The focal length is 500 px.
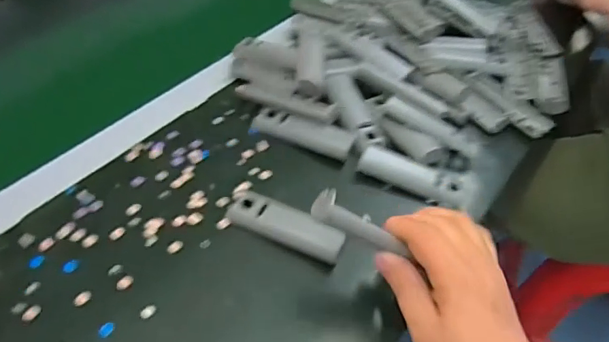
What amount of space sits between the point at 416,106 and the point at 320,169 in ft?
0.415

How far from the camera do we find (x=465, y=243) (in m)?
0.337

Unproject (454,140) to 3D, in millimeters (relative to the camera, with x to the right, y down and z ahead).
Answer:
(153, -31, 500)

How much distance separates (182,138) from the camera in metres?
0.505

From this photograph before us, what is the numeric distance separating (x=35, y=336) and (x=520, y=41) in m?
0.640

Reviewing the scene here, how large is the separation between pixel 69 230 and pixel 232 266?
0.460ft

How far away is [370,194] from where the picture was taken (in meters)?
0.483

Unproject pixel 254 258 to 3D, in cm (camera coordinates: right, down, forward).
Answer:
(-4.2, 7.3, 41.5)

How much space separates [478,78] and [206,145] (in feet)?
1.101

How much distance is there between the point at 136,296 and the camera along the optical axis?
387 millimetres

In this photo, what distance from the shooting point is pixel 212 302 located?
392 mm

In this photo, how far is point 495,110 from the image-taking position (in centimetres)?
56.0

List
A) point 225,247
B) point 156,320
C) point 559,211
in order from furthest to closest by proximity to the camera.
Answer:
point 559,211
point 225,247
point 156,320

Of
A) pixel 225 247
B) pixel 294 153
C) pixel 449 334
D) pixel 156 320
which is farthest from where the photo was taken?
pixel 294 153

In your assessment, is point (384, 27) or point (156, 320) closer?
point (156, 320)

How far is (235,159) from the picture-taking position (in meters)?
0.488

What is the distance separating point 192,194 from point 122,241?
0.236ft

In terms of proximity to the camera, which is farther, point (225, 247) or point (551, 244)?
point (551, 244)

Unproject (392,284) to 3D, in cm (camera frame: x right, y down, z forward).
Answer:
(6.2, 7.9, 34.5)

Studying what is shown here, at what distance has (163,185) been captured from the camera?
1.505ft

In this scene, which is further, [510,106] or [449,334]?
[510,106]

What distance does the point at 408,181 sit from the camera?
1.561ft

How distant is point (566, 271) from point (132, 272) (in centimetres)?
96.3
